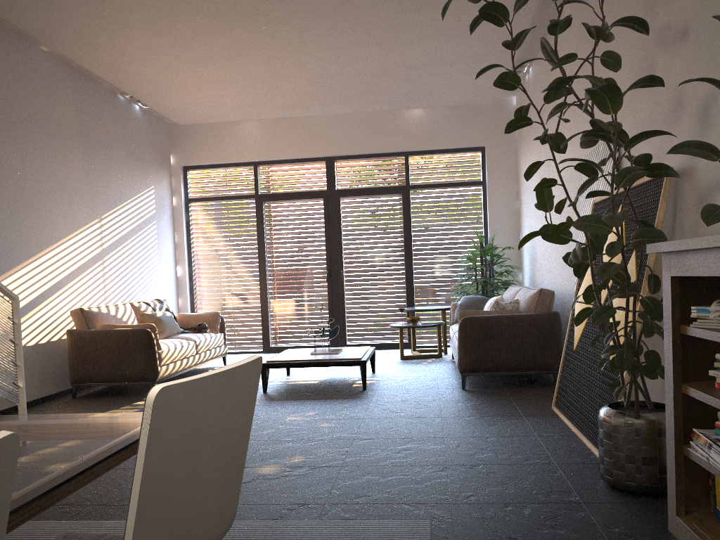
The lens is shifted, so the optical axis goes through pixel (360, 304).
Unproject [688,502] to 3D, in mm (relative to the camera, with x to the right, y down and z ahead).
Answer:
(1324, 798, 2507)

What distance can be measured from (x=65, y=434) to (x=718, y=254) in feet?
6.64

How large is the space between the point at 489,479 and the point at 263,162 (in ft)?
23.5

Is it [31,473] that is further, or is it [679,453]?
[679,453]

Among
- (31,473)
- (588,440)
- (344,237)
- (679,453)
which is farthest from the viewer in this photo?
(344,237)

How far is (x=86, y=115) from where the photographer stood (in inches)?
279

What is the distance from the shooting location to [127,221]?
7975mm

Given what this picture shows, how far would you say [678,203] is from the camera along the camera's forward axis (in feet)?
11.0

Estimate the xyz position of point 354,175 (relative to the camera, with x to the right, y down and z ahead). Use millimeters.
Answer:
(-79, -1930, 9325)

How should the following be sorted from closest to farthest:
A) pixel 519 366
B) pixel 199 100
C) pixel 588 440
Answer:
1. pixel 588 440
2. pixel 519 366
3. pixel 199 100

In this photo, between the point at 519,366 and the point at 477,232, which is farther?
the point at 477,232

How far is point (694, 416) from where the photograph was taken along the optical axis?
2.49 meters

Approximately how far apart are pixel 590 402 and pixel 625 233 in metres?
1.08

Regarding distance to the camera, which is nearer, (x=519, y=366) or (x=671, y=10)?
(x=671, y=10)

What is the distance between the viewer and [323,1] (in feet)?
17.2

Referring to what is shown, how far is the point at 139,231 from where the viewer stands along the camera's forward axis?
830 cm

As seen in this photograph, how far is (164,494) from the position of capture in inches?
43.8

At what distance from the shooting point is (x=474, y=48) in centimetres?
648

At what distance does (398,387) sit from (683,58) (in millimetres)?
3764

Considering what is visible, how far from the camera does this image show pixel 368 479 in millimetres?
3342

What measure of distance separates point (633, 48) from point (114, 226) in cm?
605

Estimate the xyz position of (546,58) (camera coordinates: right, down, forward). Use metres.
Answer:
(0.90, -1.19, 3.02)

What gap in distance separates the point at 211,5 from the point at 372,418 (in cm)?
366
